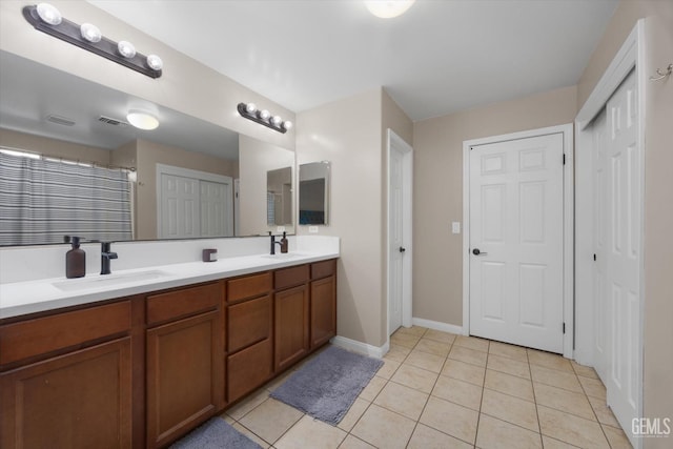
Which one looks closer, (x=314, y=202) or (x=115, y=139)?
(x=115, y=139)

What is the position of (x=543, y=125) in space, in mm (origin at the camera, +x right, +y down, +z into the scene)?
(1918, -917, 2367)

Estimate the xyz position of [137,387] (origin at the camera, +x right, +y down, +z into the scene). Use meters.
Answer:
(-0.91, 0.74, 1.16)

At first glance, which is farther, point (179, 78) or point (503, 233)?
point (503, 233)

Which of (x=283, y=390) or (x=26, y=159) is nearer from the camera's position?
(x=26, y=159)

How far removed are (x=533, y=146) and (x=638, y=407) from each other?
2052 mm

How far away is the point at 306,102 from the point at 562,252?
2.78 meters

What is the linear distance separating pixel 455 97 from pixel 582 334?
237cm

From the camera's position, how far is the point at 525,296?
8.06 ft

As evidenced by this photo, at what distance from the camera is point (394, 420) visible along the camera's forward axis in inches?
61.3

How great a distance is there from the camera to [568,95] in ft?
7.44

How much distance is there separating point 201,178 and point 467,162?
101 inches

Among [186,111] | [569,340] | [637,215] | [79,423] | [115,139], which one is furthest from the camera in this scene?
[569,340]

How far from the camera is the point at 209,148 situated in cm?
206

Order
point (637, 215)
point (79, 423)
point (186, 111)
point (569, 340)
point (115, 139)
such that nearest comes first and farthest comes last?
point (79, 423)
point (637, 215)
point (115, 139)
point (186, 111)
point (569, 340)

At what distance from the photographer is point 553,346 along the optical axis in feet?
7.66

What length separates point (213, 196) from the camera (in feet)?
6.83

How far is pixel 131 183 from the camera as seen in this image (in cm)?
162

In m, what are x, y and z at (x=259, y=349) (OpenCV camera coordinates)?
(-0.52, 0.84, 1.72)

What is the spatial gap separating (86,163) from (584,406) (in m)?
3.42

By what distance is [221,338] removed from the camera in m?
1.49

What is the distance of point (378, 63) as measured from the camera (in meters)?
1.97

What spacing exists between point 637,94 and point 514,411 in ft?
6.21
